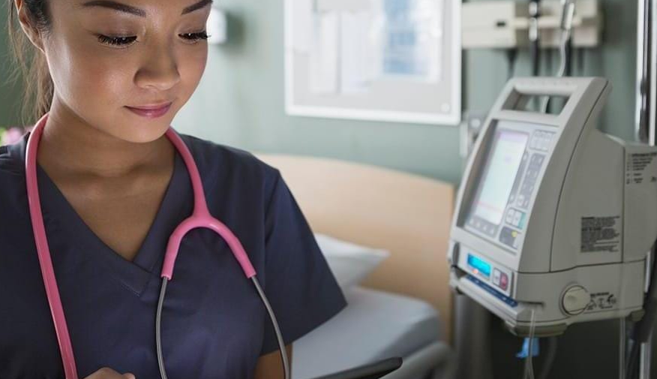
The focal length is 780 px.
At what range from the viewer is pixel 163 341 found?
940 millimetres

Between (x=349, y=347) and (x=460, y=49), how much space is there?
2.79 ft

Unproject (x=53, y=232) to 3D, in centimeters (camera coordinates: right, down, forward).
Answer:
(-33, 5, 95)

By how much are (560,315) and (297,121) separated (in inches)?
62.2

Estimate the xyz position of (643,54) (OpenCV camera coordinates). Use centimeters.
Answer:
(46, -20, 114)

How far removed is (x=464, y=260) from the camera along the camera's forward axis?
1.25 metres

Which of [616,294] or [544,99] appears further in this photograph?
[544,99]

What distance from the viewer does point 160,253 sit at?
99 centimetres

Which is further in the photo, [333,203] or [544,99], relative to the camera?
[333,203]

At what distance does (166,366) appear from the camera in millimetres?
929

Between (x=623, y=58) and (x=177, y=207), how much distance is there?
3.91 ft

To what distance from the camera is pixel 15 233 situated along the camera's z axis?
92 centimetres

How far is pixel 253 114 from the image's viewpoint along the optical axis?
2.69 m

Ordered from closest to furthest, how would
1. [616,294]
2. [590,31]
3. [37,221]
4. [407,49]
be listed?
[37,221] → [616,294] → [590,31] → [407,49]

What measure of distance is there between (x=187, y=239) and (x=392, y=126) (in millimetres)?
1352

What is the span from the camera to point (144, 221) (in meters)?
1.01

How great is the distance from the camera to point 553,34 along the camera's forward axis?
1.85m

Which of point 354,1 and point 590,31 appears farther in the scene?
point 354,1

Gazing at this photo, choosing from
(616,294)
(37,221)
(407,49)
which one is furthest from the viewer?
(407,49)

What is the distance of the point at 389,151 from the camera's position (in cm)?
231

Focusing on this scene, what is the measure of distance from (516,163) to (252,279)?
440 mm

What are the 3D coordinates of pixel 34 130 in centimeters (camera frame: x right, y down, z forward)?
(-37, -7, 100)

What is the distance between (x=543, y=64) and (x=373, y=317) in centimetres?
75
